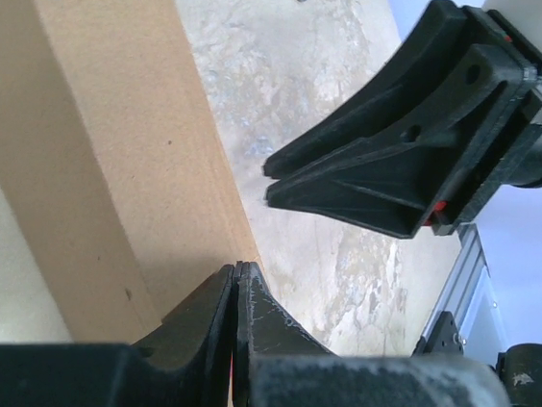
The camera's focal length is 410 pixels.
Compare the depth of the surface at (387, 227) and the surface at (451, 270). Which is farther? Farther: the surface at (451, 270)
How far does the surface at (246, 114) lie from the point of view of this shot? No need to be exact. It's 0.31 m away.
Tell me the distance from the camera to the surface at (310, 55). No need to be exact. It's about 0.38 m away.
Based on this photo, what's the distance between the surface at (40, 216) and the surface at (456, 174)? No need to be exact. The distance is about 0.18 m.
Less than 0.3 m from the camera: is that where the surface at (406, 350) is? No
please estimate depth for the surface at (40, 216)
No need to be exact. It's roughly 0.17 m from the lens.
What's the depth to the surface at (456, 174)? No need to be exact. It's about 0.19 m away.
